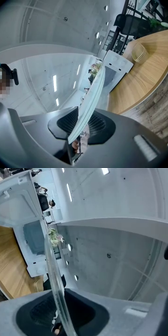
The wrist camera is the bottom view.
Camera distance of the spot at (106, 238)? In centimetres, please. about 294.2 centimetres
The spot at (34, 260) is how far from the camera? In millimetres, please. about 444 millimetres
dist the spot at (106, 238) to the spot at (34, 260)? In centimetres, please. about 288.2 centimetres
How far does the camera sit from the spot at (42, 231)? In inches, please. about 16.5 inches
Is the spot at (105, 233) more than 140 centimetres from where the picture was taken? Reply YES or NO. YES
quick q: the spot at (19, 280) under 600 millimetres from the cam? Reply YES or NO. YES
